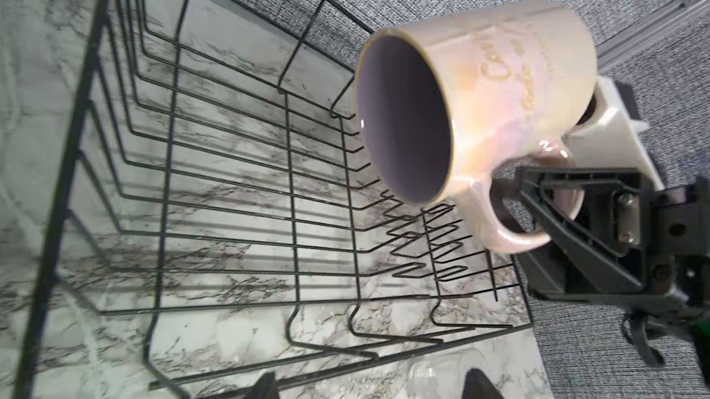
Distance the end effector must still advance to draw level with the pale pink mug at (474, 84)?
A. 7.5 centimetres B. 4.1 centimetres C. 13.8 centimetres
A.
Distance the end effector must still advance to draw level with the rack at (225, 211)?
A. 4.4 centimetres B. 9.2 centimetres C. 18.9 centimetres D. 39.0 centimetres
C.
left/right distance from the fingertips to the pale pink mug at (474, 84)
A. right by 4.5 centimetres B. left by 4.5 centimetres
A.
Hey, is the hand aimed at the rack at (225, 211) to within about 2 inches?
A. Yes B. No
B.
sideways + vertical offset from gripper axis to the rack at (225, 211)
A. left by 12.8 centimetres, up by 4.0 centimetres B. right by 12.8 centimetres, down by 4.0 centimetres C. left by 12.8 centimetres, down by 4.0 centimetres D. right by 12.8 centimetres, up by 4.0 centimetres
C.
